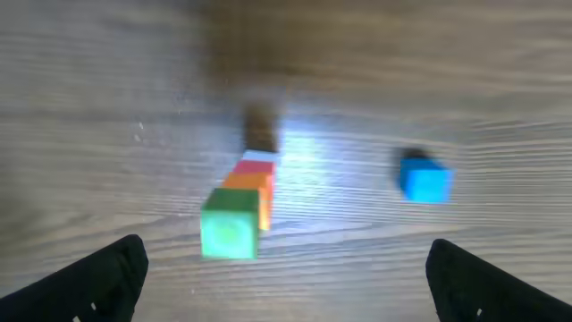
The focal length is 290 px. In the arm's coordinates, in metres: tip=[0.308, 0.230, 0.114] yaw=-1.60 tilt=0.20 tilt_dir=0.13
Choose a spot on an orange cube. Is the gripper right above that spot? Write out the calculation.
Orange cube: pixel (246, 180)
Spot straight below the gripper: (293, 155)
Gap right in the image ≈ -0.024 m
Gap up in the image ≈ 0.003 m
Image right, in the arm's axes = (cos(yaw), sin(yaw)) = (cos(-1.60), sin(-1.60)) = (-0.029, -1.000)
Image up, in the arm's axes = (-sin(yaw), cos(yaw)) = (1.000, -0.029)
Move = gap right × image right + gap up × image up = -0.024 × (-0.029, -1.000) + 0.003 × (1.000, -0.029) = (0.004, 0.024) m
Goal = tip + move = (0.308, 0.230) + (0.004, 0.024) = (0.312, 0.254) m
Length of the move = √(0.004² + 0.024²) = 0.024 m
Lined up (within 0.02 m)? 0.024 ≥ 0.02, so no
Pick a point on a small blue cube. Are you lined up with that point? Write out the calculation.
Small blue cube: pixel (424, 182)
Spot straight below the gripper: (293, 155)
Gap right in the image ≈ 0.090 m
Gap up in the image ≈ -0.009 m
Image right, in the arm's axes = (cos(yaw), sin(yaw)) = (cos(-1.60), sin(-1.60)) = (-0.029, -1.000)
Image up, in the arm's axes = (-sin(yaw), cos(yaw)) = (1.000, -0.029)
Move = gap right × image right + gap up × image up = 0.090 × (-0.029, -1.000) + (-0.009) × (1.000, -0.029) = (-0.012, -0.090) m
Goal = tip + move = (0.308, 0.230) + (-0.012, -0.090) = (0.296, 0.140) m
Length of the move = √((-0.012)² + (-0.090)²) = 0.091 m
Lined up (within 0.02 m)? 0.091 ≥ 0.02, so no
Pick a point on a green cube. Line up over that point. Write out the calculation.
Green cube: pixel (231, 226)
Spot straight below the gripper: (293, 155)
Gap right in the image ≈ -0.024 m
Gap up in the image ≈ -0.003 m
Image right, in the arm's axes = (cos(yaw), sin(yaw)) = (cos(-1.60), sin(-1.60)) = (-0.029, -1.000)
Image up, in the arm's axes = (-sin(yaw), cos(yaw)) = (1.000, -0.029)
Move = gap right × image right + gap up × image up = -0.024 × (-0.029, -1.000) + (-0.003) × (1.000, -0.029) = (-0.002, 0.024) m
Goal = tip + move = (0.308, 0.230) + (-0.002, 0.024) = (0.306, 0.254) m
Length of the move = √((-0.002)² + 0.024²) = 0.024 m
Lined up to begin with (within 0.02 m)? 0.024 ≥ 0.02, so no
